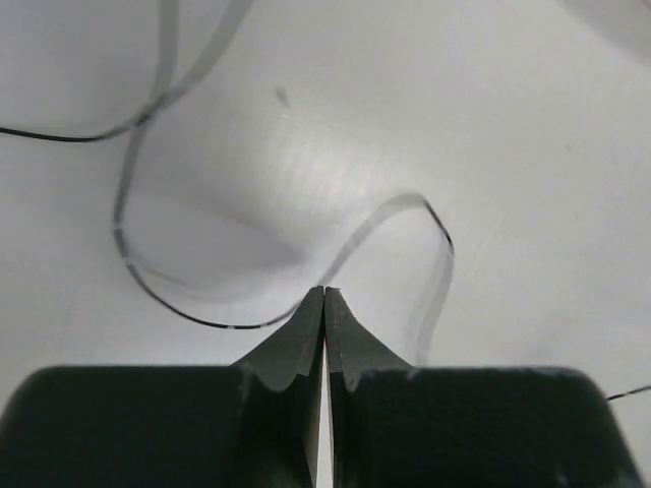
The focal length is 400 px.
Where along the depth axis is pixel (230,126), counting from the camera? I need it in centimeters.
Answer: The camera is 14.3 centimeters from pixel (230,126).
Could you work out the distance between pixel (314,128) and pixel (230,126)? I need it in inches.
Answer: It comes to 1.2 inches.
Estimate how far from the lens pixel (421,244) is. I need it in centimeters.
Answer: About 18.1 centimeters.
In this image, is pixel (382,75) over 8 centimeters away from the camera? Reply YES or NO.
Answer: YES
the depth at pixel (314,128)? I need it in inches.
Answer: 5.9 inches from the camera.
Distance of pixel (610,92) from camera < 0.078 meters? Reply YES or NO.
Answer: NO
